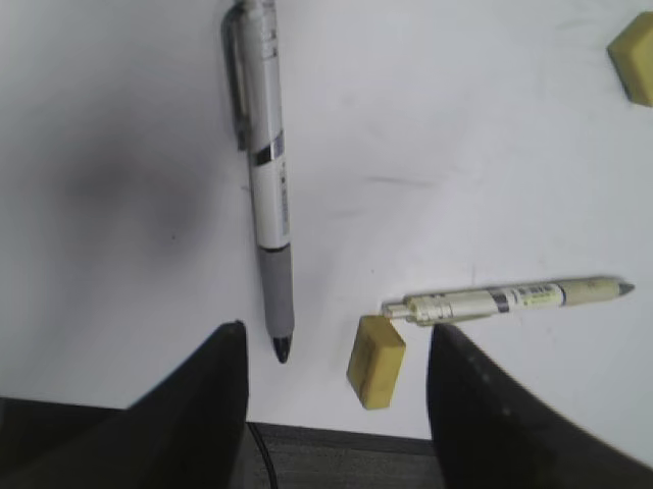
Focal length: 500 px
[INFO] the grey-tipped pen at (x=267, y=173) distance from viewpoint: 167 millimeters
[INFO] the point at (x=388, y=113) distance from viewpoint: 180 millimeters
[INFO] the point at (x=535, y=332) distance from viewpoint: 265 millimeters
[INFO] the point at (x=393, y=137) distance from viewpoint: 185 millimeters
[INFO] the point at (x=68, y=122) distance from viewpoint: 145 millimeters
